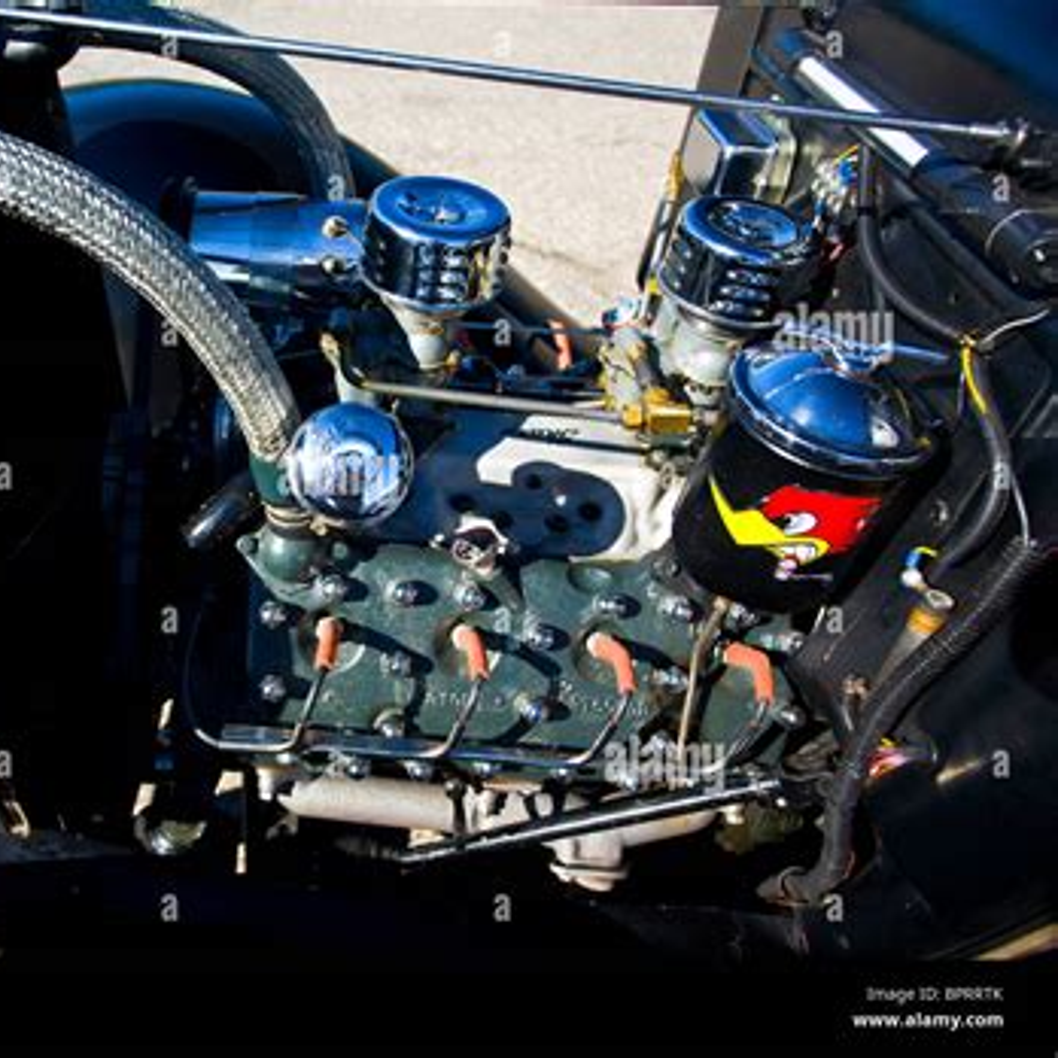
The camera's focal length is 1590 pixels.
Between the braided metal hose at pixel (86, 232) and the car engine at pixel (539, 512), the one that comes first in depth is the braided metal hose.
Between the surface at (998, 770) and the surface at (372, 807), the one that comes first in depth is the surface at (998, 770).
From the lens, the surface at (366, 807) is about 1.49 m away.
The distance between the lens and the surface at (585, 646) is 1.38 m.
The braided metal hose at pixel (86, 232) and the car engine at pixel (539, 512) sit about 0.48 m from each other.
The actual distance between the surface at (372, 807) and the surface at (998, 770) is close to 0.55 m.
